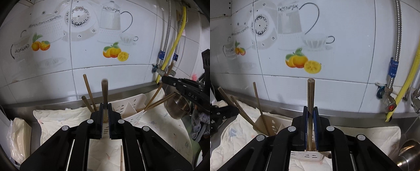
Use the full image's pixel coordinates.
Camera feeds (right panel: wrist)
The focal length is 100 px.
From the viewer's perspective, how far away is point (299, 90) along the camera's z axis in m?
0.313

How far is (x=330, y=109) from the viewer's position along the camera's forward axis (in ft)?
1.073

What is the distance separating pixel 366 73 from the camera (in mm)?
241

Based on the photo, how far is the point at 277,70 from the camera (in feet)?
0.954

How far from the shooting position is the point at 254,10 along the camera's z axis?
0.198m

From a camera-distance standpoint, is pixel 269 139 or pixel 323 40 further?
pixel 323 40

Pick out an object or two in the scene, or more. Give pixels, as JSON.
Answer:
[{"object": "single upright chopstick", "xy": [310, 94]}]

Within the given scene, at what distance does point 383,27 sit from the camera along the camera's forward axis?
0.563ft

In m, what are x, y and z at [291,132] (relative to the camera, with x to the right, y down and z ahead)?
(-0.019, 0.038, 0.074)

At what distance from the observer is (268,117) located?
0.854 feet

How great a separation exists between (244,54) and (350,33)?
1.127 feet

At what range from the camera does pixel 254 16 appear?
8.19 inches

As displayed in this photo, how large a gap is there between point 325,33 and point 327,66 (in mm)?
84

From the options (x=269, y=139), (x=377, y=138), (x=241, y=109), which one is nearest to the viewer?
(x=269, y=139)

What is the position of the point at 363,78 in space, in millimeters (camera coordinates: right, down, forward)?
(131, -19, 250)

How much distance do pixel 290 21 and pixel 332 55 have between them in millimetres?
136

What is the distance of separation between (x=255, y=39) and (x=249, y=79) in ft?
0.547

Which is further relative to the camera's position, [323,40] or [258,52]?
[258,52]
